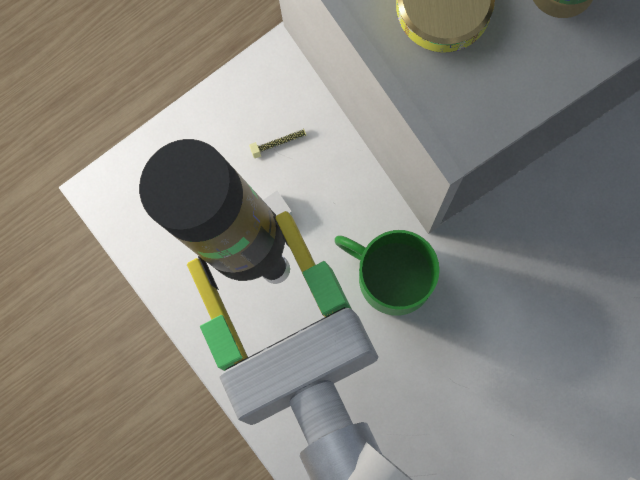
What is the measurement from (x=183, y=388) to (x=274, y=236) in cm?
103.7

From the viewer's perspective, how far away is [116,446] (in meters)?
2.133

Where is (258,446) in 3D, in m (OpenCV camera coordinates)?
(-0.069, 0.231, 1.427)

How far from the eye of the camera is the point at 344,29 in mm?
1143

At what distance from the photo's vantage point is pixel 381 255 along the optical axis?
144.7 centimetres

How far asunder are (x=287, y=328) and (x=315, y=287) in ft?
1.083

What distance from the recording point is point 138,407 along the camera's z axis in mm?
2140

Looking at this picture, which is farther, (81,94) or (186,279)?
(81,94)

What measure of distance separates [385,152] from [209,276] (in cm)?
29.7

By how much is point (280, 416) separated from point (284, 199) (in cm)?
24.6

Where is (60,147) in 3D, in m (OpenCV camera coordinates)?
(-0.447, -0.159, 2.200)

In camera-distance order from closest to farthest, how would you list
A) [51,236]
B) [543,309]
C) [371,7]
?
[371,7]
[543,309]
[51,236]

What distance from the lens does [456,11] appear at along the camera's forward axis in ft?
3.631

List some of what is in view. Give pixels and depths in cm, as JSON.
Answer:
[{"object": "mug", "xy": [394, 270], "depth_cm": 144.4}, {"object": "bolt", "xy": [274, 143], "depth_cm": 146.0}]

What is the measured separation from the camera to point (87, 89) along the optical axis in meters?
2.211

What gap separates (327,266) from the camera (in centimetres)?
112.3

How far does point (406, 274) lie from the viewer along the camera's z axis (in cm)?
144.3

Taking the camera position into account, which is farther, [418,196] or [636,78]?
[636,78]
